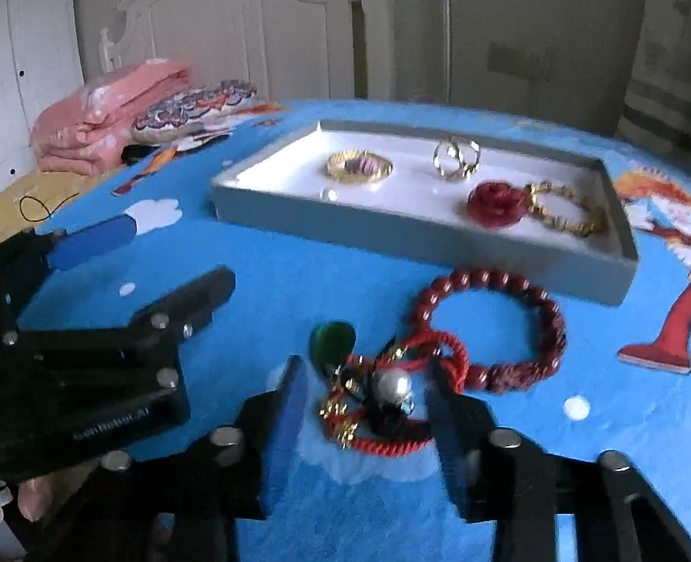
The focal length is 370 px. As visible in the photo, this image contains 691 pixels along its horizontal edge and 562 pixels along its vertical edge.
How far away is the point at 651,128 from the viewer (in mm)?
476

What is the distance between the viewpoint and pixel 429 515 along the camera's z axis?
0.362ft

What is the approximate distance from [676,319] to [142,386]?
0.893 feet

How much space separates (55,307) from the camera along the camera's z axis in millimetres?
218

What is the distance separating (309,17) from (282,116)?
688 millimetres

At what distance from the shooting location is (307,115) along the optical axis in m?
0.506

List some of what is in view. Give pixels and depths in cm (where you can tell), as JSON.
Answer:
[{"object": "green pendant", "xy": [332, 340], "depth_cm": 17.7}, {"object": "red cord bracelet", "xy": [392, 448]}, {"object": "dark red bead bracelet", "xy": [549, 313]}, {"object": "grey tray", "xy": [422, 240], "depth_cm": 21.1}]

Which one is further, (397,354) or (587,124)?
(587,124)

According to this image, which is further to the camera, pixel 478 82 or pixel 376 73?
pixel 376 73

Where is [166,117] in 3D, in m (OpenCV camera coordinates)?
(-0.468, -0.418, 0.814)

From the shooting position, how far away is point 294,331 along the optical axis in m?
0.187

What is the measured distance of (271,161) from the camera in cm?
32.2

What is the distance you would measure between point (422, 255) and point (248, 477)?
0.564 feet

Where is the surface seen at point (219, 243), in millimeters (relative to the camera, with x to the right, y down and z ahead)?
(-92, -27, 260)

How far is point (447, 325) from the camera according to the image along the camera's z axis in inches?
7.14

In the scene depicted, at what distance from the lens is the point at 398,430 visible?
135 mm

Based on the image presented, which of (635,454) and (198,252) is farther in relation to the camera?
(198,252)

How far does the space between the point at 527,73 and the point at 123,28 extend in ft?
5.737
